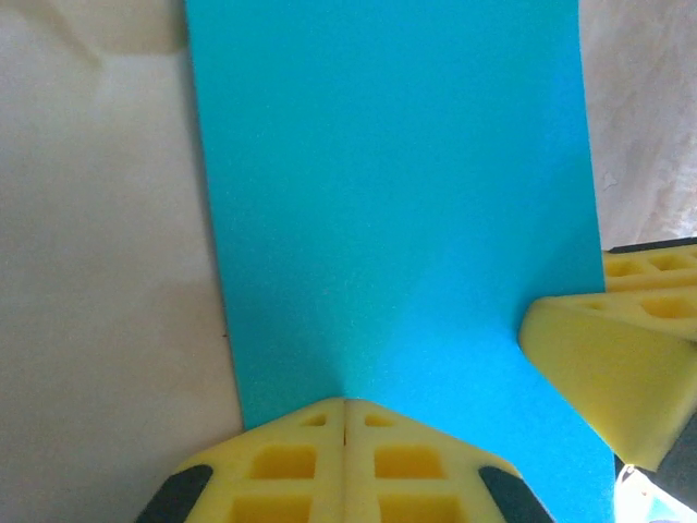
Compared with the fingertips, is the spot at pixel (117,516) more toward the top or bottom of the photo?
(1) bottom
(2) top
1
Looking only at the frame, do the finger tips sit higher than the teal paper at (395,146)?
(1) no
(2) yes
1
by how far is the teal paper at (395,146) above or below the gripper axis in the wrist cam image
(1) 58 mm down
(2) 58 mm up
2
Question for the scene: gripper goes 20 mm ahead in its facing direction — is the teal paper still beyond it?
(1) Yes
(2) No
2
